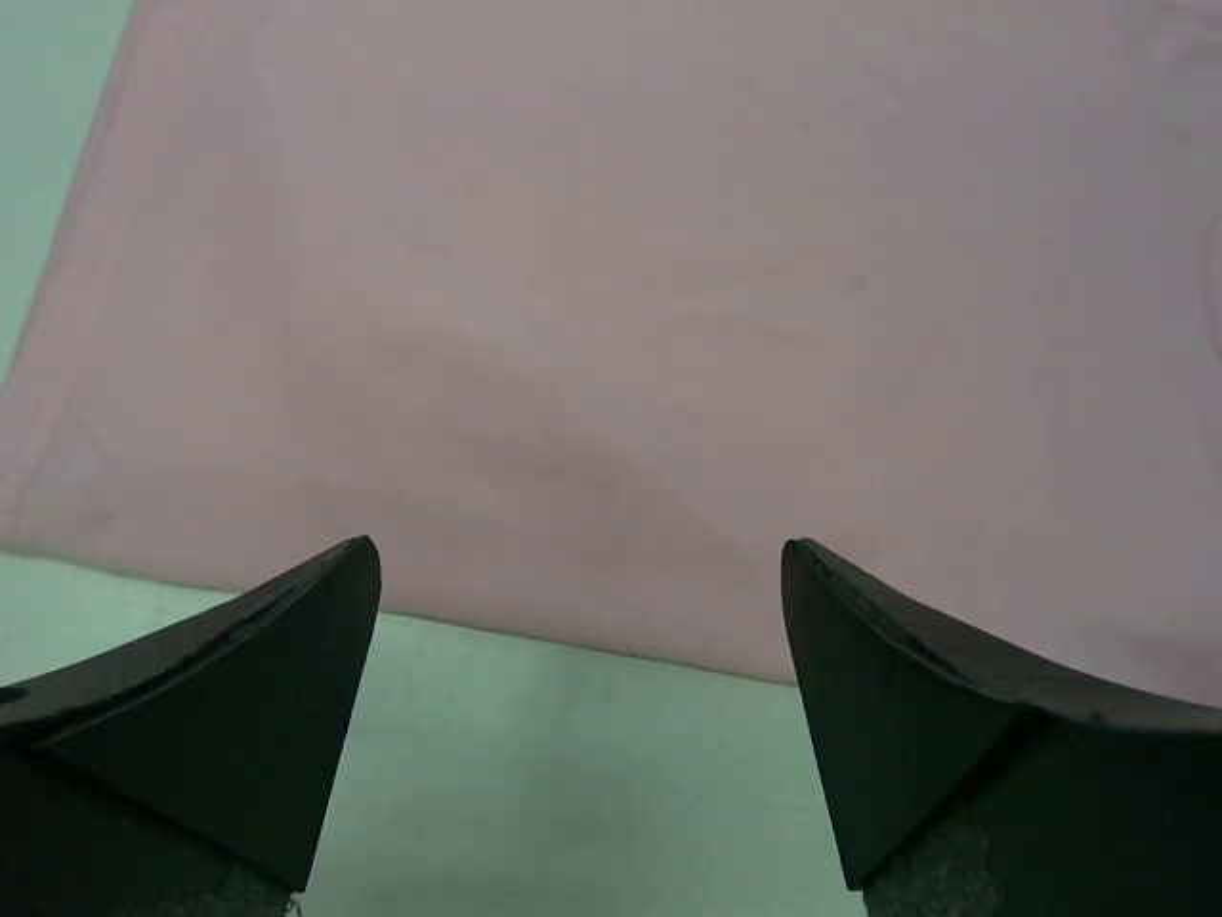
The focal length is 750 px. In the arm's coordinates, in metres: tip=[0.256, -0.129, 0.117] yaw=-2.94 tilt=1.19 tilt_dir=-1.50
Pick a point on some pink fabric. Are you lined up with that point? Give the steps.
Pink fabric: at (583, 300)
Spot straight below the gripper: (496, 605)
Offset right in the picture ≈ 0.026 m
Offset up in the picture ≈ 0.114 m
Picture right, in the arm's axes = (cos(yaw), sin(yaw)) = (cos(-2.94), sin(-2.94)) = (-0.980, -0.200)
Picture up, in the arm's axes = (-sin(yaw), cos(yaw)) = (0.200, -0.980)
Move = offset right * picture right + offset up * picture up = 0.026 * (-0.980, -0.200) + 0.114 * (0.200, -0.980) = (-0.003, -0.117) m
Goal = tip + move = (0.256, -0.129) + (-0.003, -0.117) = (0.253, -0.246) m
Length of the move = sqrt((-0.003)^2 + (-0.117)^2) = 0.117 m
Lined up (within 0.02 m)? 0.117 >= 0.02, so no
